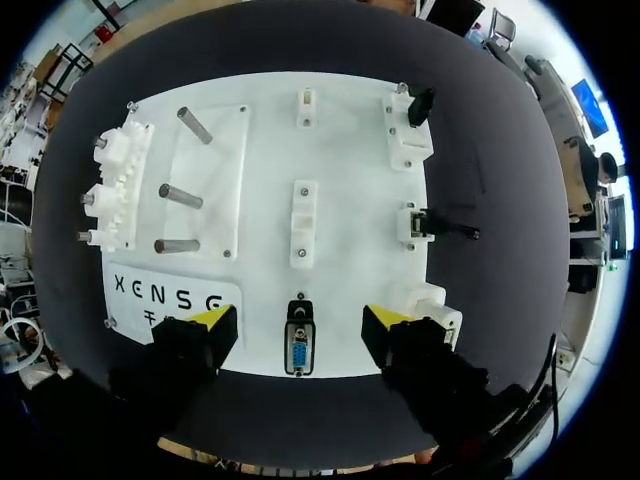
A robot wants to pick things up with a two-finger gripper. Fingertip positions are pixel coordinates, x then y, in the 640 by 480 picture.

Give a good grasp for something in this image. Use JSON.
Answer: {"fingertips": [[284, 105], [331, 111]]}

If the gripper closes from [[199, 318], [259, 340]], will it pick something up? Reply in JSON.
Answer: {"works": false, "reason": "misses"}

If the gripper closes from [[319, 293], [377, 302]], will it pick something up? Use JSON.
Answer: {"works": false, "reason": "finger_hits_object"}

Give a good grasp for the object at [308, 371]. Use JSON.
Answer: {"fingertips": [[269, 324], [330, 329]]}

